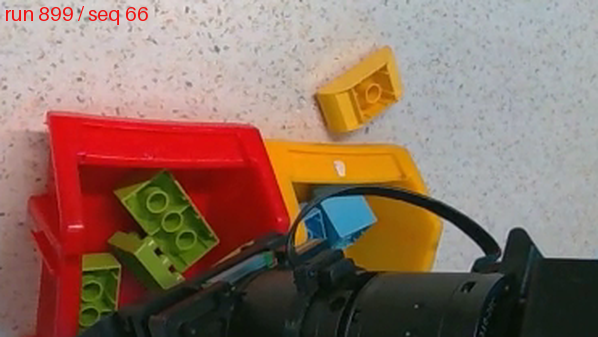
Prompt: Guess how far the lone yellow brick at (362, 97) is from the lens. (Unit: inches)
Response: 17 inches

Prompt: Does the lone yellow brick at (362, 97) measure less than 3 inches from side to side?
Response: Yep

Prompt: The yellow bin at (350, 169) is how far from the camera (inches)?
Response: 16 inches

